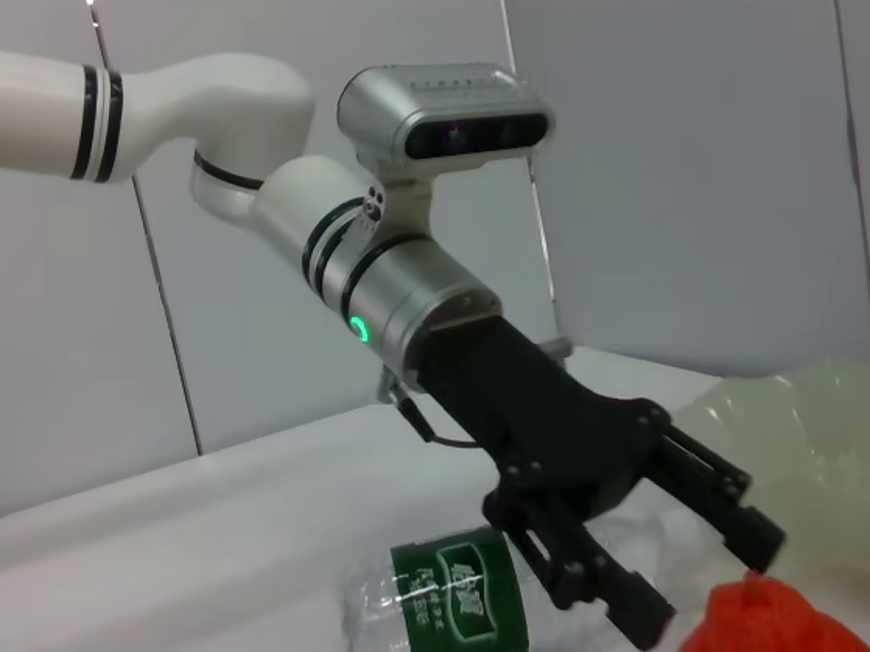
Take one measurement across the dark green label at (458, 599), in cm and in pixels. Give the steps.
True size ~ 5.2 cm
Endpoints: (404, 612), (516, 587)
Size in pixels = sqrt((516 - 404)**2 + (612 - 587)**2) = 115 px
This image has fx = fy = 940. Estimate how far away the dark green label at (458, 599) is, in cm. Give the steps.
Depth = focal length * true size / size in pixels = 940 * 5.2 / 115 = 42.5 cm
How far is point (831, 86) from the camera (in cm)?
65.9
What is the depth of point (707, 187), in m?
0.797
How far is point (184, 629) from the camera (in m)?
0.550
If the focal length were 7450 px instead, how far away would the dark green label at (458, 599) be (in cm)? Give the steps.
Depth = focal length * true size / size in pixels = 7450 * 5.2 / 115 = 336.9 cm
